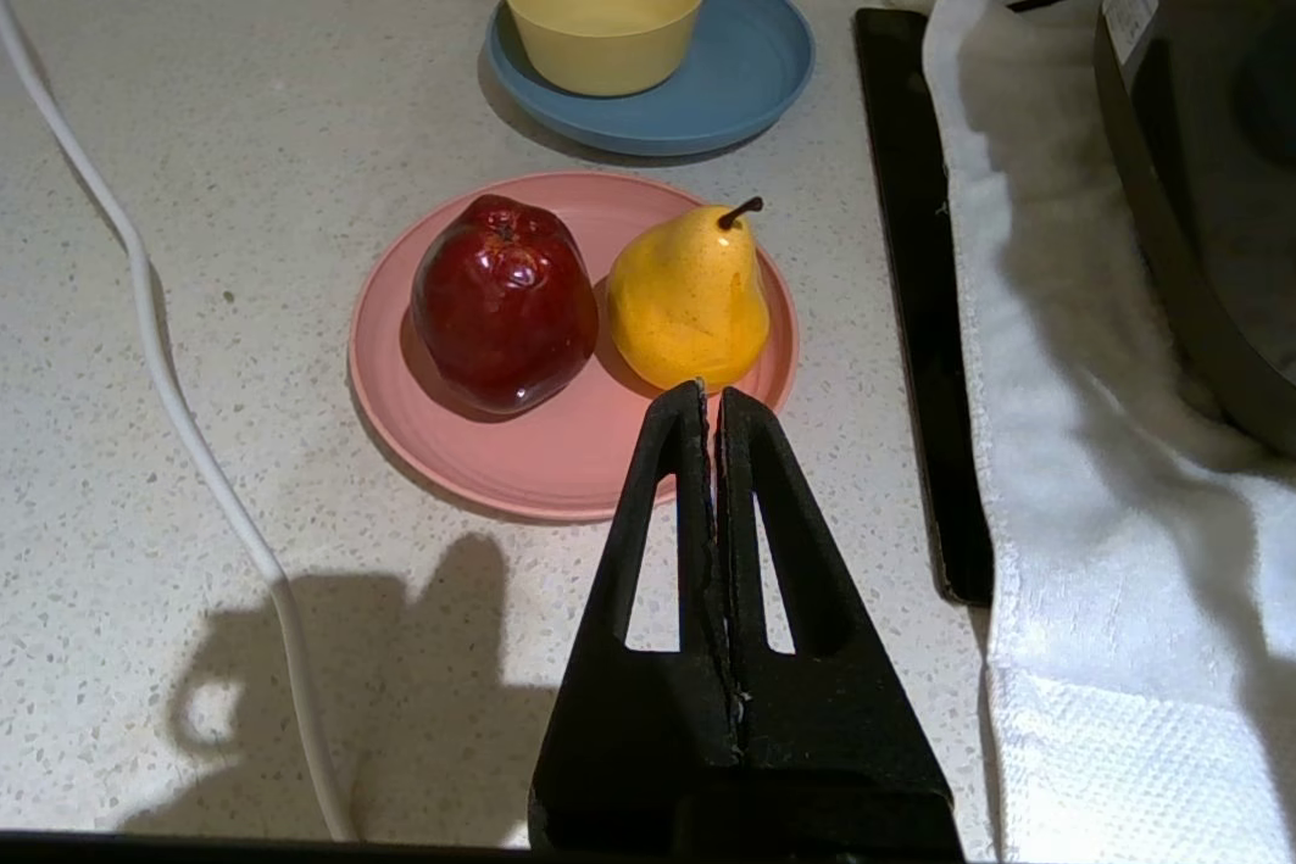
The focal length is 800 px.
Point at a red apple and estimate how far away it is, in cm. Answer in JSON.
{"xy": [505, 315], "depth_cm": 28.8}
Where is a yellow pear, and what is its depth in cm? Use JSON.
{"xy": [684, 290], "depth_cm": 30.7}
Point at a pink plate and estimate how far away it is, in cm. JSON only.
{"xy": [532, 464], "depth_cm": 33.1}
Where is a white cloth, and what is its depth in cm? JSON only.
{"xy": [1192, 659], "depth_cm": 30.1}
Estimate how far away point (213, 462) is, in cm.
32.8
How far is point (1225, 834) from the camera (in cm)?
27.2
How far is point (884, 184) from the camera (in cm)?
45.5
